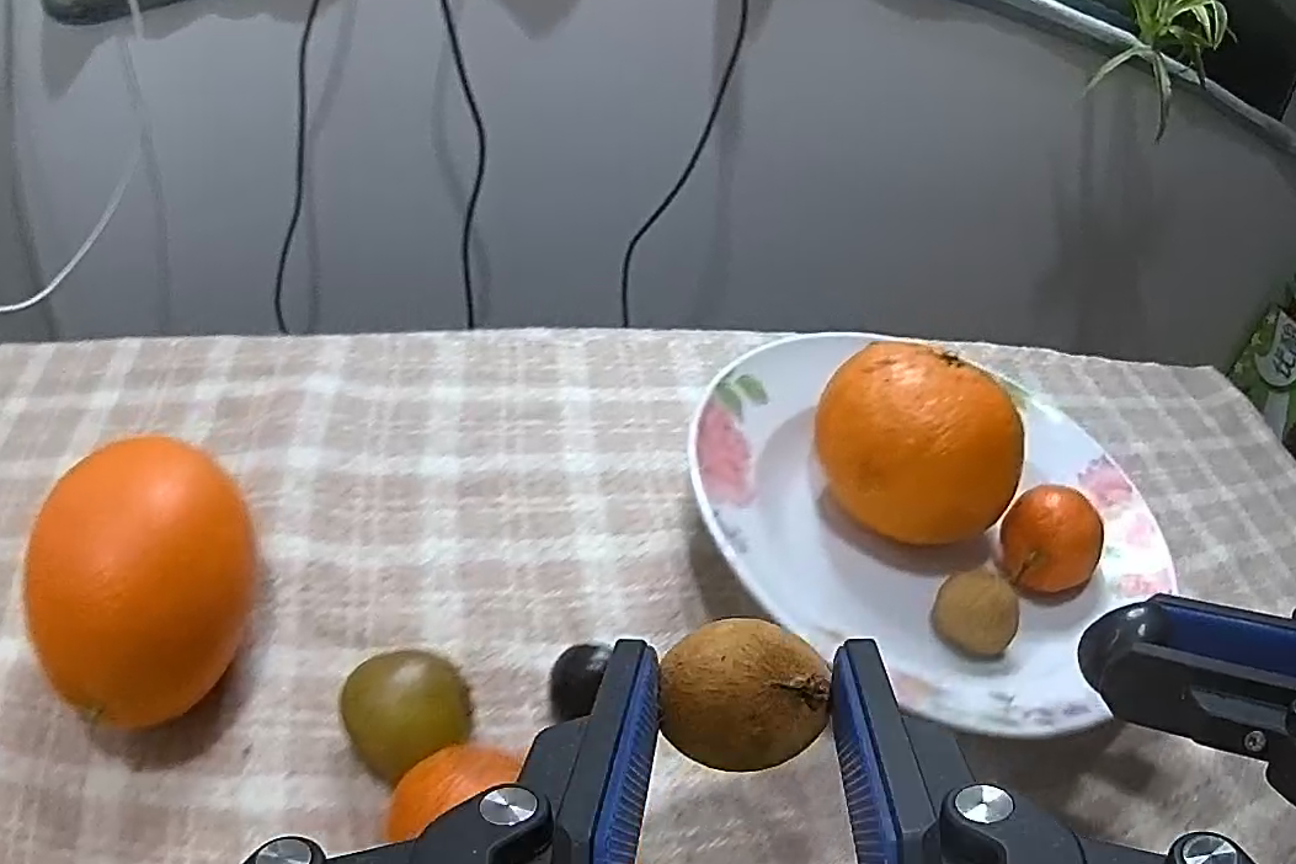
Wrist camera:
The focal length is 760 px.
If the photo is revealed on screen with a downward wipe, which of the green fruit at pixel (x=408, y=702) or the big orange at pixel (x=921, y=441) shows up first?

The big orange

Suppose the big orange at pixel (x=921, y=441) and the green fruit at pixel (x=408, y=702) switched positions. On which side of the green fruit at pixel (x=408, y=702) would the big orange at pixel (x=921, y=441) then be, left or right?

Left

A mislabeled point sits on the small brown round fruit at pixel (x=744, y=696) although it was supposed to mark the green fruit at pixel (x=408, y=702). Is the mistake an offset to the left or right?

Right

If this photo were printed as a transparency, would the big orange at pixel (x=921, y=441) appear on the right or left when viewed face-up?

Right

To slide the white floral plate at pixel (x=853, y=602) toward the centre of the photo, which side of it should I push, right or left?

Right

